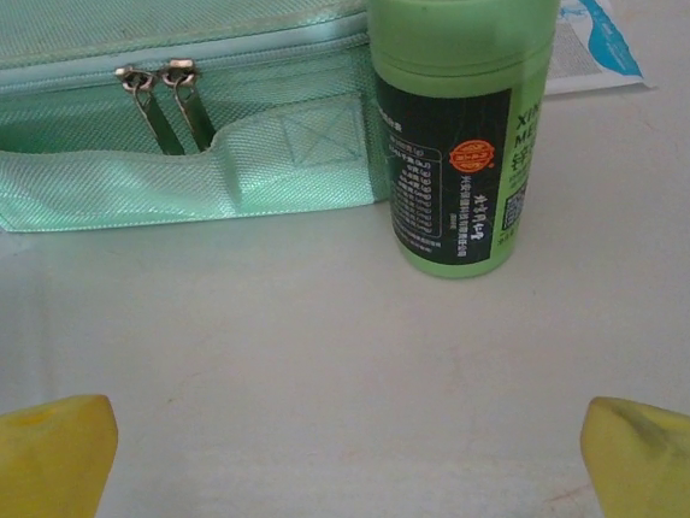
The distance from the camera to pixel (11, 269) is 8.8 inches.
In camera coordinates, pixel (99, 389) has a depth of 7.0 inches.
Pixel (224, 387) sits 6.7 inches from the camera.
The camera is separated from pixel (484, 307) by 6.9 inches.
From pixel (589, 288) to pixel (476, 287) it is 1.6 inches.
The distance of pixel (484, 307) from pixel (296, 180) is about 3.5 inches.
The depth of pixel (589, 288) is 6.8 inches.
